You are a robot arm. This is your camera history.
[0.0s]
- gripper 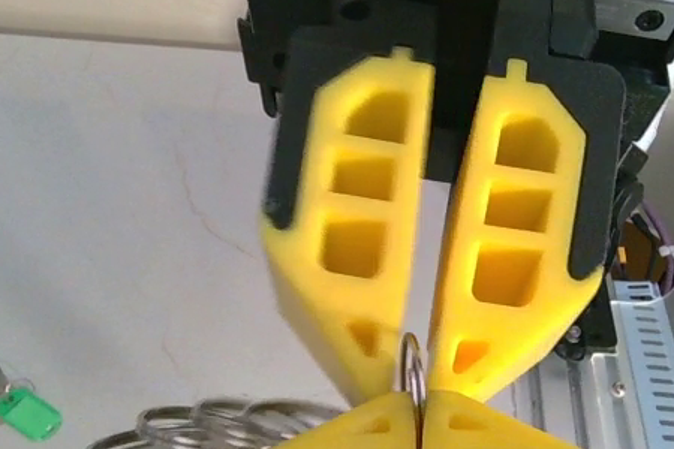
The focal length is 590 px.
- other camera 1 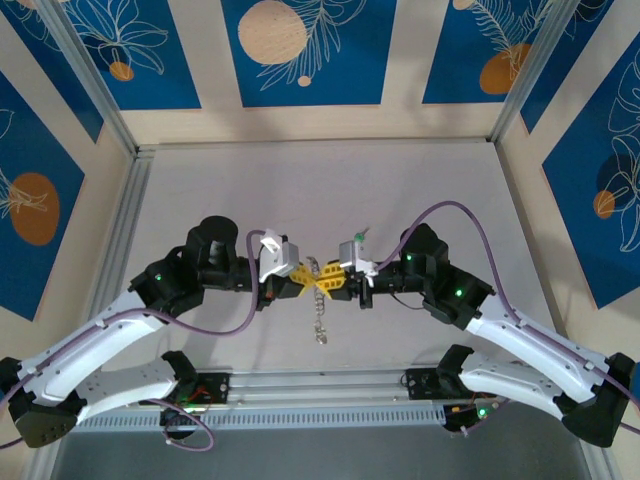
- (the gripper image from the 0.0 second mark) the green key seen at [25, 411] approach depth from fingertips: 225 millimeters
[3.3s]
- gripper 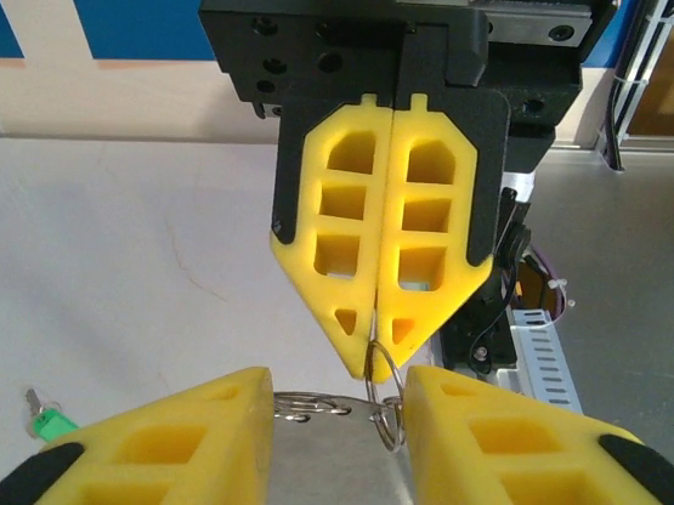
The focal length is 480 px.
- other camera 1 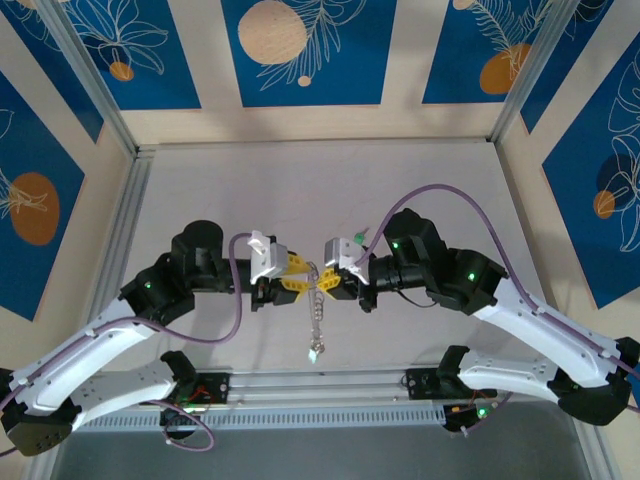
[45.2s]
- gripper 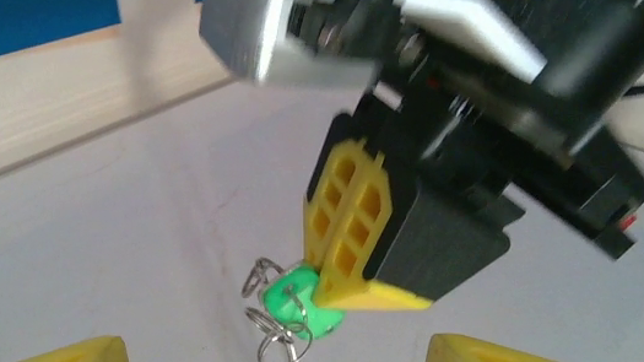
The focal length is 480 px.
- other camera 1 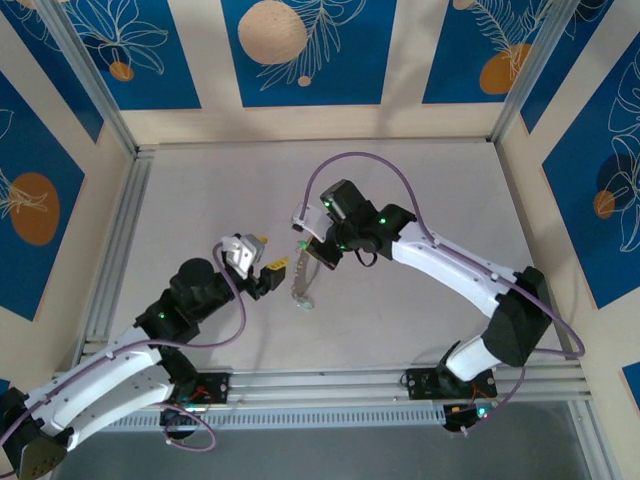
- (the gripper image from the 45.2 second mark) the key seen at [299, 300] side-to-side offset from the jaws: right 9 millimeters
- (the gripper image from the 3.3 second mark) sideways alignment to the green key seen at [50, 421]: left 253 millimeters
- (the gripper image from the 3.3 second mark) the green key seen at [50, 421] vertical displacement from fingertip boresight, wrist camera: down 276 millimeters
